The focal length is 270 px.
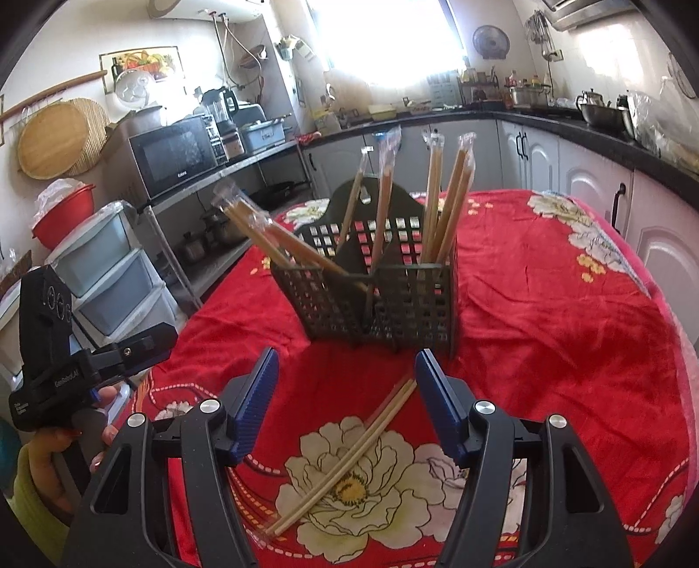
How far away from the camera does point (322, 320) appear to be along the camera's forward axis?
0.293 m

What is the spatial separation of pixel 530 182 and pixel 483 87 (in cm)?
106.3

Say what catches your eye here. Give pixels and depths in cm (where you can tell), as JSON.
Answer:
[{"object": "table", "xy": [568, 328], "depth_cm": 19.7}, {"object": "black counter", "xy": [589, 130]}, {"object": "microwave", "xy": [174, 153], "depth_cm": 77.6}, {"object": "black mesh utensil basket", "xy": [371, 301]}]

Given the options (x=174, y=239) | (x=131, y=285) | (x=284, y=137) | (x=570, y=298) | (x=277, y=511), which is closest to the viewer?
(x=277, y=511)

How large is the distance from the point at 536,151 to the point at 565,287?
86.9 cm

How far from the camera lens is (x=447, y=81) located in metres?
1.450

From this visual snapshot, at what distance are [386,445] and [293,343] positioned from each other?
0.172 m

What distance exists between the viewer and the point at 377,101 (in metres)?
1.707

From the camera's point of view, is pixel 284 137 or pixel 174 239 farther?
pixel 284 137

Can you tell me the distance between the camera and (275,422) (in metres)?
0.232

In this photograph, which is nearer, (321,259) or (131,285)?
(321,259)

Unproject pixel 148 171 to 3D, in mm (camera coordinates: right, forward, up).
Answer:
(-696, 682, 407)

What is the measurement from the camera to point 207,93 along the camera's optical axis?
927 mm

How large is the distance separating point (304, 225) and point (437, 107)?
1.903 metres

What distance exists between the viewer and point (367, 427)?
0.206 m

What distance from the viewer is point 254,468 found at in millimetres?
193

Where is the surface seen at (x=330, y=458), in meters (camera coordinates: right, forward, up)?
(-0.014, 0.189, -0.142)

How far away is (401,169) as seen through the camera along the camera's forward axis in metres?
1.509
